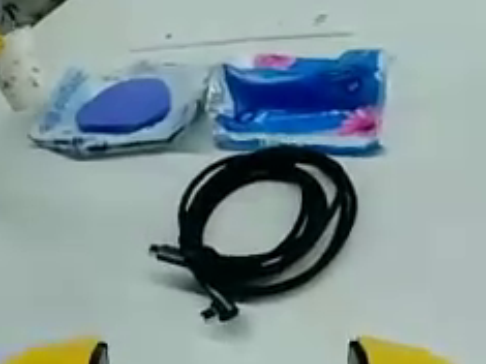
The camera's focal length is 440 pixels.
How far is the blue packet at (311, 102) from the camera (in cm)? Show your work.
Real size ≈ 13.3 cm
Endpoints: (207, 102), (383, 102)
Apparent size = 383 - 207 = 176 px
Depth = focal length · real size / apparent size = 440 · 13.3 / 176 = 33.2 cm
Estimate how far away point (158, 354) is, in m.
0.213
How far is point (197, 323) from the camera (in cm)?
22.1
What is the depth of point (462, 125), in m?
0.259
